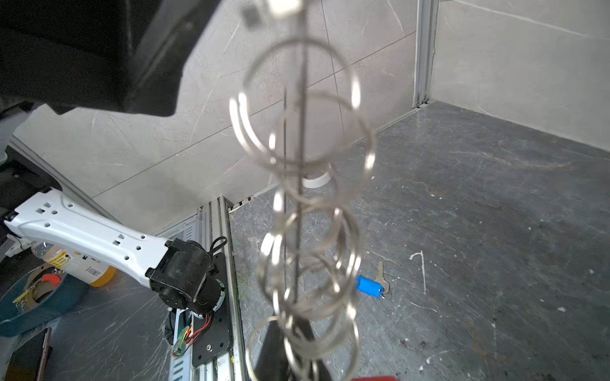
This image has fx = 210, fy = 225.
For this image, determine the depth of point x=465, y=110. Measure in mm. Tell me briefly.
Point x=465, y=110 has a depth from the camera of 578 mm.

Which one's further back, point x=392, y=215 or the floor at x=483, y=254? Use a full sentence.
Of point x=392, y=215 and the floor at x=483, y=254, the one farther from the camera is point x=392, y=215.

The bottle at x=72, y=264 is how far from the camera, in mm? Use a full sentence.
From the viewpoint of this photo, the bottle at x=72, y=264 is 511 mm away.

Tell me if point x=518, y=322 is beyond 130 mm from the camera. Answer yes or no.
Yes

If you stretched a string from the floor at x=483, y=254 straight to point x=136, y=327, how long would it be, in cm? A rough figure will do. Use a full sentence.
Measured point to point, the floor at x=483, y=254 and point x=136, y=327 are 66 cm apart.

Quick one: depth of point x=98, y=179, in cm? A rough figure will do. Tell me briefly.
Point x=98, y=179 appears at a camera distance of 55 cm.

